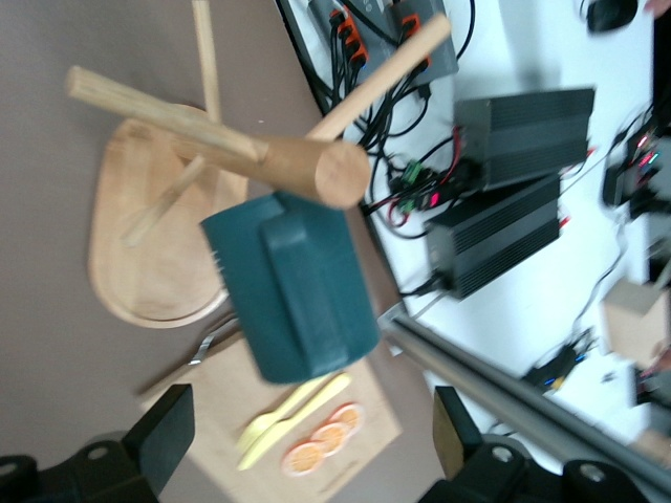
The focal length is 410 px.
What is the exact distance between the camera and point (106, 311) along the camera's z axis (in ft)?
1.28

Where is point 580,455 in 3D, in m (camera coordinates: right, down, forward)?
(0.218, 0.180, 0.363)

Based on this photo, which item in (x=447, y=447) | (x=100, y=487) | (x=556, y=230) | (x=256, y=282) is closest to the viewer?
(x=100, y=487)

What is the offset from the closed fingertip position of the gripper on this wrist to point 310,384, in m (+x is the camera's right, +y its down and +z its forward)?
(-0.025, 0.102, 0.355)

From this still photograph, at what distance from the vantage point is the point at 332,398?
553 mm

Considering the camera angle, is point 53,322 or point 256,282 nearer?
point 256,282

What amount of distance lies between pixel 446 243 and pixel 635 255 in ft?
2.35

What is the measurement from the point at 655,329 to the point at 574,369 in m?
0.21

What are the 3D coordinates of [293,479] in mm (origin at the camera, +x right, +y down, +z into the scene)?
(-63, 308, 556)

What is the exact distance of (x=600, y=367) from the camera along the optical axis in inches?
41.52

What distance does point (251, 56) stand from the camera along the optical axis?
398mm

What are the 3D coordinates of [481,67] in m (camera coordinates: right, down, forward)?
(0.201, -0.266, 0.569)

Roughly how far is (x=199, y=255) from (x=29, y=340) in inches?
6.46

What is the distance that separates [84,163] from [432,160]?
1.355 ft

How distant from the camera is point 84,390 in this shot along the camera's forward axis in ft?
1.30

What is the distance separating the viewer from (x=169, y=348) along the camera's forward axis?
0.43 m

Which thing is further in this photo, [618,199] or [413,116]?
[618,199]

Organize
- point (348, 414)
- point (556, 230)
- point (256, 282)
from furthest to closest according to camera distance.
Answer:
point (556, 230), point (348, 414), point (256, 282)

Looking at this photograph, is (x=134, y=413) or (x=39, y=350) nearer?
(x=39, y=350)

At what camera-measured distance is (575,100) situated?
0.59 metres

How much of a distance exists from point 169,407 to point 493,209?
53.0 cm

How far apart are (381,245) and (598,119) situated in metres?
0.53

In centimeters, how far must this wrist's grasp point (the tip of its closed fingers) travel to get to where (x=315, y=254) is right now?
6.5

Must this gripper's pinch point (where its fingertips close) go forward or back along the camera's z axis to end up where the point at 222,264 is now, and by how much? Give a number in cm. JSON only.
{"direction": "forward", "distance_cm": 3.6}

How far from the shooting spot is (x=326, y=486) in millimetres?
595

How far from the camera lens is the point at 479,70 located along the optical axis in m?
0.57

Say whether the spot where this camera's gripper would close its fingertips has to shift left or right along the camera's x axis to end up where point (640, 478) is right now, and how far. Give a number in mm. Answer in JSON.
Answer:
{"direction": "right", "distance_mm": 257}
